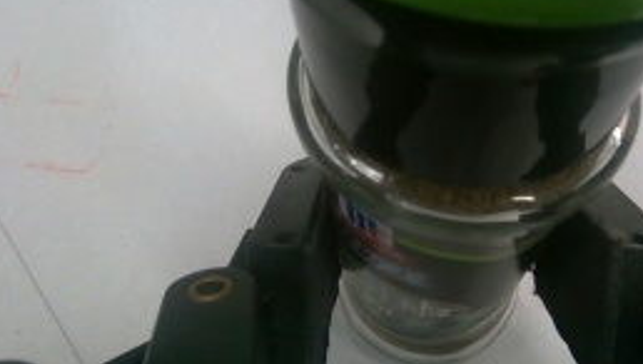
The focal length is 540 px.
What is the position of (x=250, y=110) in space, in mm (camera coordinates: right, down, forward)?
(-20, -21, 161)

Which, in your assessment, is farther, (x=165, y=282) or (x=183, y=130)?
(x=183, y=130)

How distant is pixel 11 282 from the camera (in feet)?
0.47

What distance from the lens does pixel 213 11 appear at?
18.4 centimetres

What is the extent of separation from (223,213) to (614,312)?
10.2cm

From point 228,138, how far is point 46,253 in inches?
2.10

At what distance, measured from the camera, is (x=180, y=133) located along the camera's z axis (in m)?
0.16

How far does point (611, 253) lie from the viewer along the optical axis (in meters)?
0.07

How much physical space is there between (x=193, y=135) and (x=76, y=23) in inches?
2.54

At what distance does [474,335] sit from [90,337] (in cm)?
9.0

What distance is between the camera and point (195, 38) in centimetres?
17.8

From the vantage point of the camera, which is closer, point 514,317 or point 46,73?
point 514,317

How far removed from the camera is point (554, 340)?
11.9 cm

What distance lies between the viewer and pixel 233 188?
0.15 m

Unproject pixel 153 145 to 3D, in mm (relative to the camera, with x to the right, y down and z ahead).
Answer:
(-47, -10, 158)

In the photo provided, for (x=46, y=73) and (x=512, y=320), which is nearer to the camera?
(x=512, y=320)

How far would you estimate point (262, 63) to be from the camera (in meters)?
0.17
